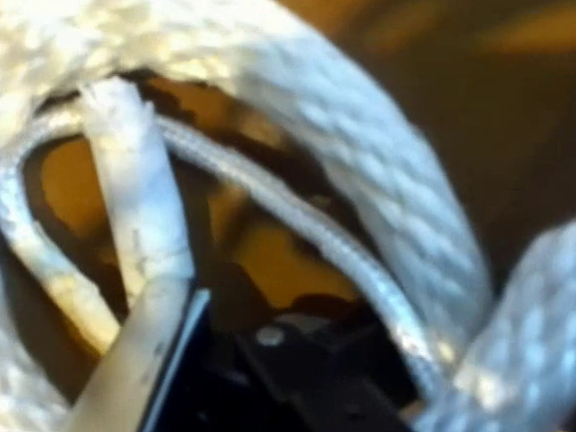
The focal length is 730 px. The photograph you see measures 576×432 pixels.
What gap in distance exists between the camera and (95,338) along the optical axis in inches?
5.54

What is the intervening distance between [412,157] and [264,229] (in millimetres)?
32

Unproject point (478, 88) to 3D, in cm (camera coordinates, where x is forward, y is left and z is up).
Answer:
(13.3, -3.5, 2.3)

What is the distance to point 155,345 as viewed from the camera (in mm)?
115

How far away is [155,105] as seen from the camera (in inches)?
5.43

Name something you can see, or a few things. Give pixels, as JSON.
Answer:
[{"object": "thick white rope", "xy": [365, 139]}, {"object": "thin shiny cord", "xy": [284, 204]}]

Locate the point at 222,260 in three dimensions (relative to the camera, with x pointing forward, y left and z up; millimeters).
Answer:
(144, 13, -9)

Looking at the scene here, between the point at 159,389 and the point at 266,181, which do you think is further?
the point at 266,181

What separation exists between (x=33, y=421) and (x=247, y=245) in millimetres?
49

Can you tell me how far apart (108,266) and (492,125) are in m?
0.078

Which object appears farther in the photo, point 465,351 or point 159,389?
point 465,351

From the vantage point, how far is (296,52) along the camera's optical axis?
123 mm

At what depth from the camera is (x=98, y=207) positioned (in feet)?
0.469

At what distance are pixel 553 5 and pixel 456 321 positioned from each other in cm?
5.8

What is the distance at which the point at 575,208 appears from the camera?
0.448ft

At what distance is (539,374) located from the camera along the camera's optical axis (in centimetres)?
11.6

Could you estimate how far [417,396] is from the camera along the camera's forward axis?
0.426ft
